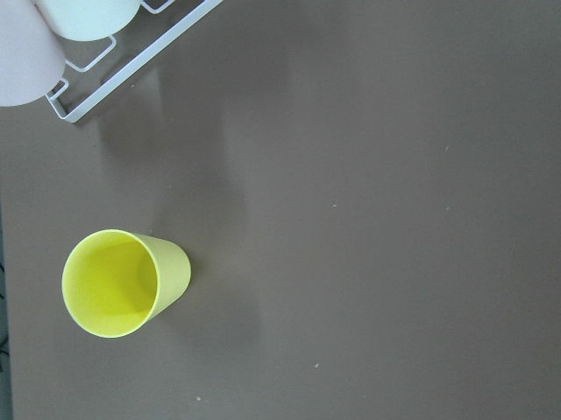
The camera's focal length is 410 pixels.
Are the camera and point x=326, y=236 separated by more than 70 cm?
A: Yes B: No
B
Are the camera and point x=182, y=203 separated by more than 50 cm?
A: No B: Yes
A
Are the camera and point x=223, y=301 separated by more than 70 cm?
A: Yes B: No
B
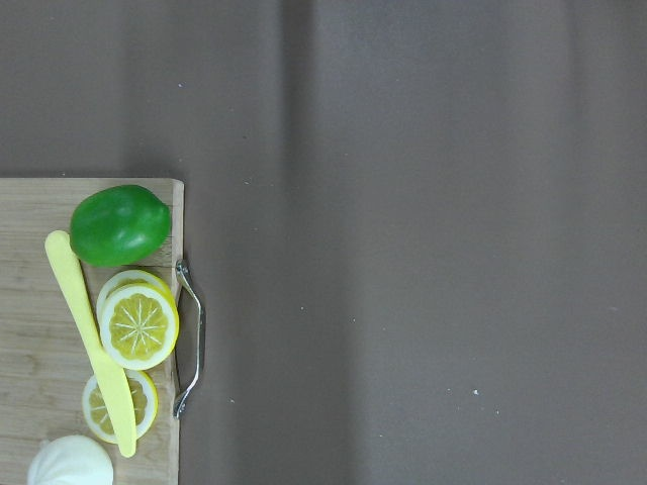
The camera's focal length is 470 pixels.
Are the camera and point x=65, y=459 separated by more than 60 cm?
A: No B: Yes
A
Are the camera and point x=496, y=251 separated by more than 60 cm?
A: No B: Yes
A
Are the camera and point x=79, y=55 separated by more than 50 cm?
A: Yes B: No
B
